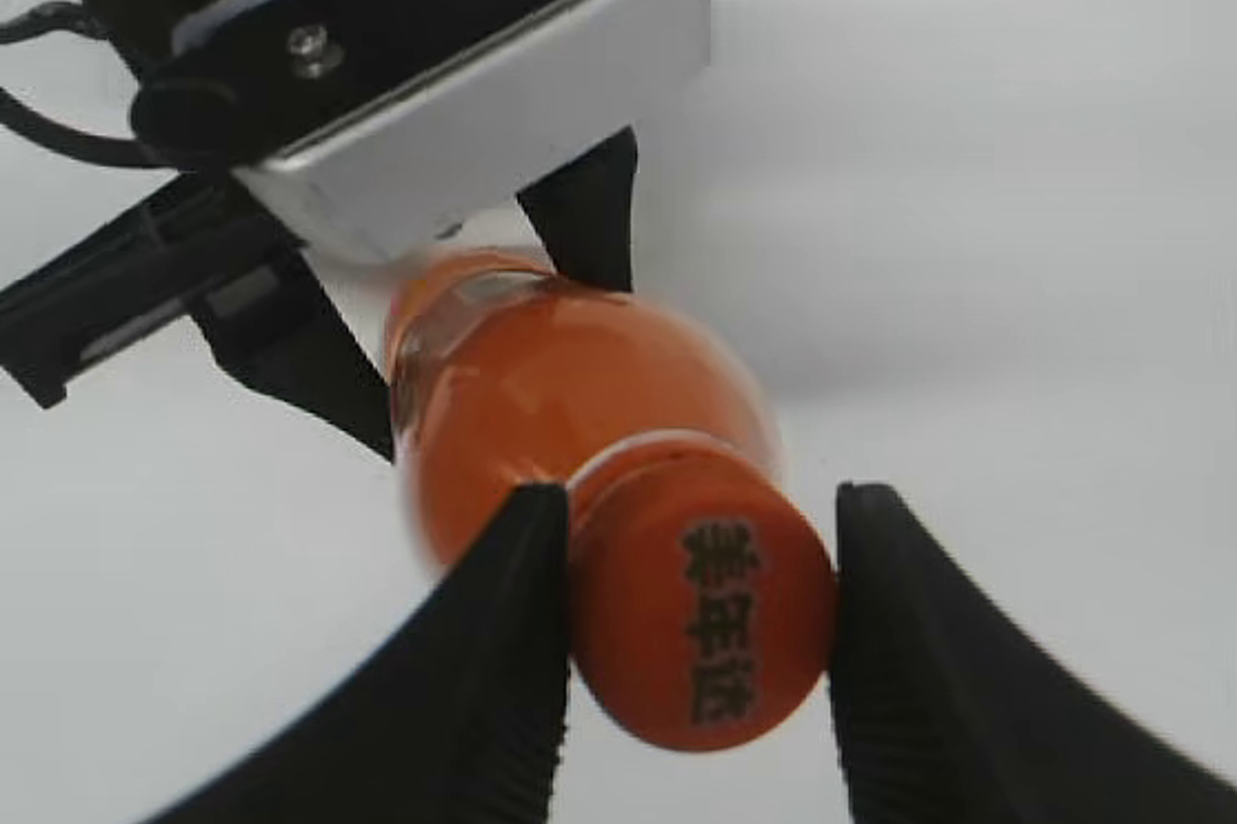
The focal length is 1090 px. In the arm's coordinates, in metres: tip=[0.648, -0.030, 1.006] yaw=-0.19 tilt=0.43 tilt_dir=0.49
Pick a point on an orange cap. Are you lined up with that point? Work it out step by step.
Orange cap: at (702, 620)
Spot straight below the gripper: (705, 574)
Offset right in the picture: about -0.004 m
Offset up in the picture: about -0.001 m
Picture right, in the arm's axes = (cos(yaw), sin(yaw)) = (cos(-0.19), sin(-0.19)) = (0.982, -0.189)
Picture up, in the arm's axes = (-sin(yaw), cos(yaw)) = (0.189, 0.982)
Move = offset right * picture right + offset up * picture up = -0.004 * (0.982, -0.189) + (-0.001) * (0.189, 0.982) = (-0.004, 0.000) m
Target = tip + move = (0.648, -0.030) + (-0.004, 0.000) = (0.644, -0.030) m
Length of the move = sqrt((-0.004)^2 + 0.000^2) = 0.004 m
Lined up (within 0.02 m)? 0.004 < 0.02, so yes
